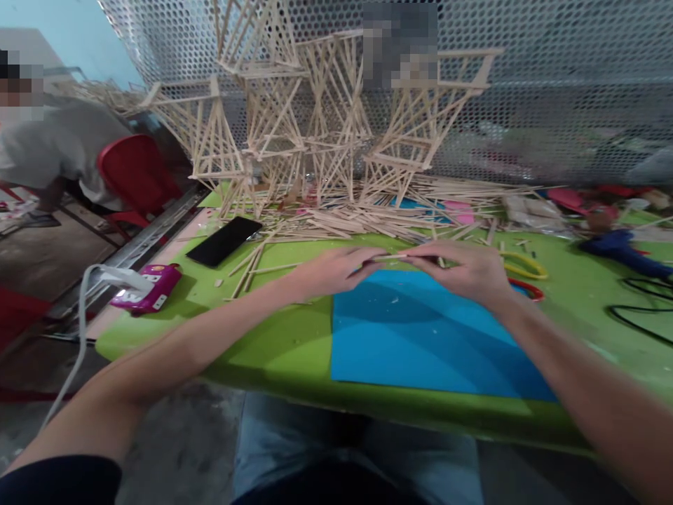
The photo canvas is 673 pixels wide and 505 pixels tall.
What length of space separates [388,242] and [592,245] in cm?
36.5

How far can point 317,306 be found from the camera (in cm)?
33.8

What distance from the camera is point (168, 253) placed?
0.40 metres

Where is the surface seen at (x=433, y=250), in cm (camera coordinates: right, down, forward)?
(11.1, -0.4, 28.1)

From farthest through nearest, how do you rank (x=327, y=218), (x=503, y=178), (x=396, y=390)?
1. (x=503, y=178)
2. (x=327, y=218)
3. (x=396, y=390)

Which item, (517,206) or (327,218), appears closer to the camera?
(327,218)

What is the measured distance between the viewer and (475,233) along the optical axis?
50.0 cm

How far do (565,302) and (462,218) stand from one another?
0.25 meters

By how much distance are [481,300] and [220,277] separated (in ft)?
1.24

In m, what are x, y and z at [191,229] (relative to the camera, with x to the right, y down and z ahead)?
(-0.330, -0.070, 0.458)

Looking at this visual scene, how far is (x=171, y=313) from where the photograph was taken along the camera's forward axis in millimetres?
307

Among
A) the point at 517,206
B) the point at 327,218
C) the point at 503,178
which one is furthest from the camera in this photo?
the point at 503,178

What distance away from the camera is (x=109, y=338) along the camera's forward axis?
0.879 feet

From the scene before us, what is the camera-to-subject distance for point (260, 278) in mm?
369

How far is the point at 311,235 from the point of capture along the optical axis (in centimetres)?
45.7

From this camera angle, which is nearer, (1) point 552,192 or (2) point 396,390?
(2) point 396,390

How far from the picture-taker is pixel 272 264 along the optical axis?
1.309 feet

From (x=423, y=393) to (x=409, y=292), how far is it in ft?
0.55

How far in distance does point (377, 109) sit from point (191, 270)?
0.57m

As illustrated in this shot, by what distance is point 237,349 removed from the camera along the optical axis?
0.28 metres

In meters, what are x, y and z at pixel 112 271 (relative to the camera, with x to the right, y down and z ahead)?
(-0.299, 0.033, 0.253)

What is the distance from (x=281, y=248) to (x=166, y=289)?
217 mm

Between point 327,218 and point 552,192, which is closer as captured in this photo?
point 327,218
